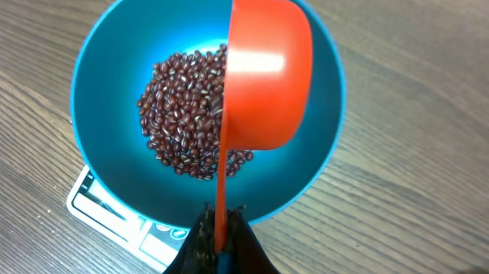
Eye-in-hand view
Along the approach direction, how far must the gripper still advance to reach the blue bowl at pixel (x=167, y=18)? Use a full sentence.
Counting only the direction the gripper points, the blue bowl at pixel (x=167, y=18) is ahead of the jaw tips by 0.140 m.
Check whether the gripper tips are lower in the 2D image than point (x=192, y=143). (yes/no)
Yes.
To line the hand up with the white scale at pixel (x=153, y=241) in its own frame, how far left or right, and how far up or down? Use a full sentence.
In the end effector's frame, pointing the fingers straight at the white scale at pixel (x=153, y=241) calls for a shift of 0.065 m to the left and 0.112 m down.
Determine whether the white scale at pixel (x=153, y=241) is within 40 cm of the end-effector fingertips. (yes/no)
Yes.
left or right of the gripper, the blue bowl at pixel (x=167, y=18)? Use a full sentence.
Relative to the gripper, the blue bowl at pixel (x=167, y=18) is on the left.
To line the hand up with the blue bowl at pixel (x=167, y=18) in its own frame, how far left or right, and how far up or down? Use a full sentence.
To center the blue bowl at pixel (x=167, y=18) on the tool axis, the gripper moves 0.046 m to the left and 0.064 m up.
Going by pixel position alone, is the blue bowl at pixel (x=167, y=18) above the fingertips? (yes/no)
Yes.
